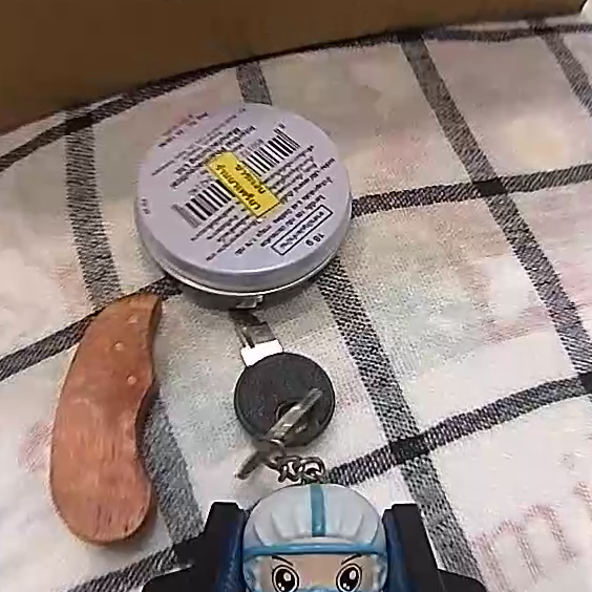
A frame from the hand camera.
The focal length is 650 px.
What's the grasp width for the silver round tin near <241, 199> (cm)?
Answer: 4.9 centimeters
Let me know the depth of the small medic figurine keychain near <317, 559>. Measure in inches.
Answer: 4.1 inches
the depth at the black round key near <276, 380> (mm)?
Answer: 142 millimeters
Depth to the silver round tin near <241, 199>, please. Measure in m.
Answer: 0.138 meters
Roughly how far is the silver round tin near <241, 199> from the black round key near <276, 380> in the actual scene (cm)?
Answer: 4.1 centimeters
